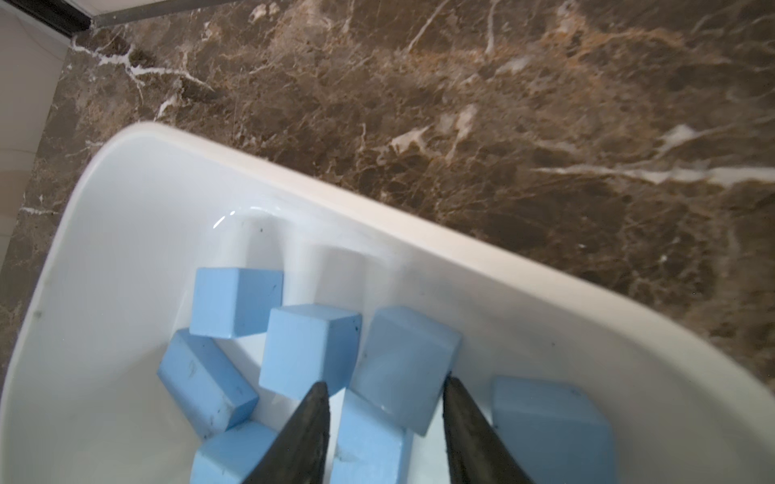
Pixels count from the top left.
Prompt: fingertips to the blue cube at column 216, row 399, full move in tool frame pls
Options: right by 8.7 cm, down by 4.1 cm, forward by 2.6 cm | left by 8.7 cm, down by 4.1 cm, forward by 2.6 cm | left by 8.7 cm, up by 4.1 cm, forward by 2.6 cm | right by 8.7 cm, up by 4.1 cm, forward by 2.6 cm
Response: left by 8.7 cm, down by 4.1 cm, forward by 2.6 cm

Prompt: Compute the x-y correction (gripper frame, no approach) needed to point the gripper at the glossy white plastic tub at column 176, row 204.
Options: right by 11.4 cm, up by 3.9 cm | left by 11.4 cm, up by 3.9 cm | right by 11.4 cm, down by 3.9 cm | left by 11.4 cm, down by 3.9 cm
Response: left by 11.4 cm, up by 3.9 cm

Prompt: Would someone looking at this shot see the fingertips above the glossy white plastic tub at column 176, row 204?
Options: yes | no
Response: no

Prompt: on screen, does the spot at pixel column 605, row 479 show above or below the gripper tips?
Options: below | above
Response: below

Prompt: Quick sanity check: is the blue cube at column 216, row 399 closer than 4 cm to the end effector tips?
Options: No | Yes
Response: No

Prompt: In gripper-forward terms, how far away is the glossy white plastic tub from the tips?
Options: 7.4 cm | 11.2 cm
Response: 7.4 cm

